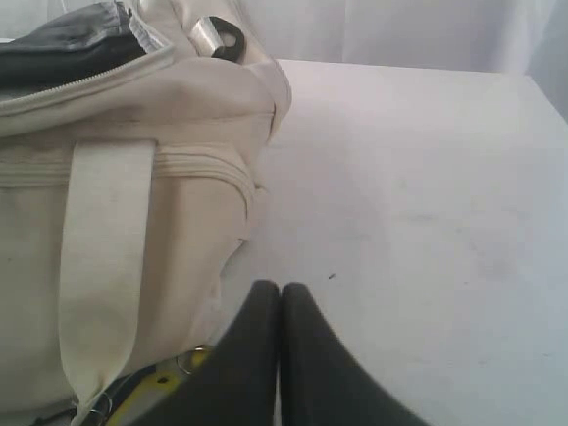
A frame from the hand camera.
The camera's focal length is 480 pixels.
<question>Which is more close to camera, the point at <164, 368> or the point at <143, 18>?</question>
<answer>point at <164, 368></answer>
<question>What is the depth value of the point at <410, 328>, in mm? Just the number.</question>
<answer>324</answer>
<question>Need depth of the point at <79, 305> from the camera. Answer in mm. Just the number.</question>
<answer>225</answer>
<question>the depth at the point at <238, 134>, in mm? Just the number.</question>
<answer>270</answer>
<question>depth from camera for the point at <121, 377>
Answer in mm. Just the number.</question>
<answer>258</answer>
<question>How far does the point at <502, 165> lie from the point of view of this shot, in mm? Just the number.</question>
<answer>484</answer>
